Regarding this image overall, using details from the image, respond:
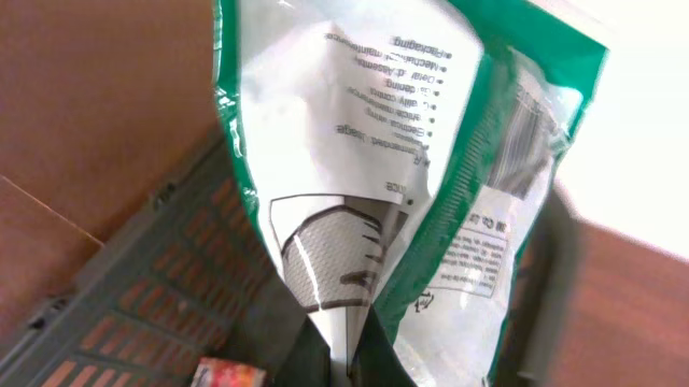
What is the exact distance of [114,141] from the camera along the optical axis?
301 mm

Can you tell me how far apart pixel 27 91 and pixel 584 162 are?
633mm

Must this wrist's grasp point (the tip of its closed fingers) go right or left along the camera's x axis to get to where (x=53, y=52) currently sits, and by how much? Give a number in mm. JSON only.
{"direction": "left", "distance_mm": 231}

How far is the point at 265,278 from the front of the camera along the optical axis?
1.488 feet

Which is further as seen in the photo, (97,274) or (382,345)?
(97,274)

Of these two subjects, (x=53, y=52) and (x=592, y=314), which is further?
(x=592, y=314)

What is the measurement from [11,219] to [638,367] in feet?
2.211

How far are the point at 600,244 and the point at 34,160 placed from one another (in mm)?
685

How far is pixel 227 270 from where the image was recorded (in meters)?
0.380

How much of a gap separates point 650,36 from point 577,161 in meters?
0.194

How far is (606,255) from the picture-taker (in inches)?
20.38

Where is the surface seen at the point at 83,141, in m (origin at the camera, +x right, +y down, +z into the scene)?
(-0.217, -0.044, 0.285)

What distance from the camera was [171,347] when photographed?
0.344 meters

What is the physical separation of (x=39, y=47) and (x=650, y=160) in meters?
0.660

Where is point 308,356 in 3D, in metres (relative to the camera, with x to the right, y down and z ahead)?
(-0.007, 0.030, 0.064)

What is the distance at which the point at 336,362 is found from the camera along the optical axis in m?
0.064

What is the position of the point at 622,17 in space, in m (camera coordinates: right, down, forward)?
(0.279, -0.179, 0.349)

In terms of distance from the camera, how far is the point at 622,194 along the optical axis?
0.506 meters

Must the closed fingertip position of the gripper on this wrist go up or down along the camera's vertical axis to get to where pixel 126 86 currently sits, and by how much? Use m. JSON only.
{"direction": "up", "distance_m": 0.131}

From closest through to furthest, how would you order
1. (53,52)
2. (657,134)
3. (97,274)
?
(97,274)
(53,52)
(657,134)

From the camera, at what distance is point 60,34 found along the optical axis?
10.97 inches

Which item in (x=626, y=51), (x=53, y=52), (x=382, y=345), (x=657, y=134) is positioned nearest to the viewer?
(x=382, y=345)

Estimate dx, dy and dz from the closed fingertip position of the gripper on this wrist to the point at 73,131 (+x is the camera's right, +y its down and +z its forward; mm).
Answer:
(-220, -85, 186)

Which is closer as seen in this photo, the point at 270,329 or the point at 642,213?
the point at 270,329

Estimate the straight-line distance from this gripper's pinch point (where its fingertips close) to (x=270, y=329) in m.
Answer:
0.372

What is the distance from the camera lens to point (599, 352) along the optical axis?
45.0 cm

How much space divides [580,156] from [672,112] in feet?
0.379
